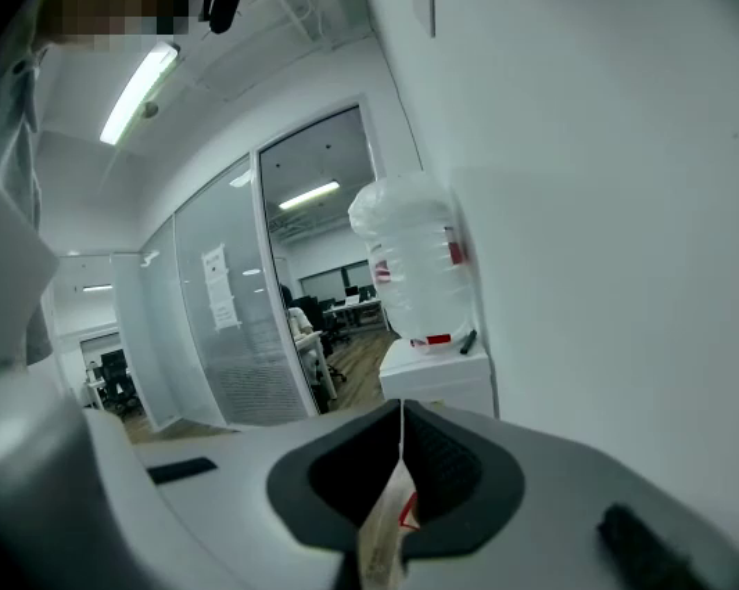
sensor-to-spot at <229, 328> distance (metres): 1.7
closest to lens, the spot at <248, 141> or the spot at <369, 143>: spot at <369, 143>
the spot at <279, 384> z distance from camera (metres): 1.6
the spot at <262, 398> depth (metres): 1.7
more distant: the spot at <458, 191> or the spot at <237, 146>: spot at <237, 146>
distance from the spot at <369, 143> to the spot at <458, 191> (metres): 1.1
